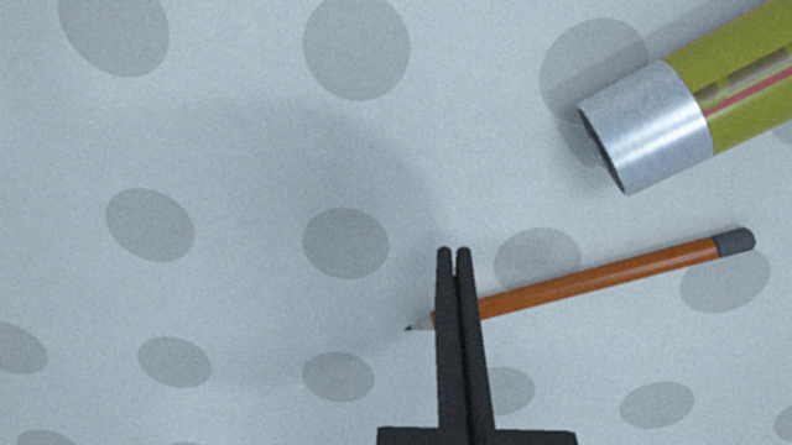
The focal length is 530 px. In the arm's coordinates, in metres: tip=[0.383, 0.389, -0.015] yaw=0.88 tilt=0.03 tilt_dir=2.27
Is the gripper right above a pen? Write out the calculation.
Pen: pixel (609, 275)
Going straight down, the gripper lands at: (446, 225)
Gap right in the picture: about 0.049 m
Gap up in the picture: about -0.012 m
Picture right, in the arm's axes = (cos(yaw), sin(yaw)) = (cos(0.88), sin(0.88)) = (0.637, 0.771)
Picture up, in the arm's axes = (-sin(yaw), cos(yaw)) = (-0.771, 0.637)
Move = gap right * picture right + gap up * picture up = 0.049 * (0.637, 0.771) + (-0.012) * (-0.771, 0.637) = (0.040, 0.030) m
New position = tip + move = (0.383, 0.389) + (0.040, 0.030) = (0.423, 0.419) m
Distance to move = sqrt(0.040^2 + 0.030^2) = 0.050 m
Lined up (within 0.02 m)? 0.050 >= 0.02, so no
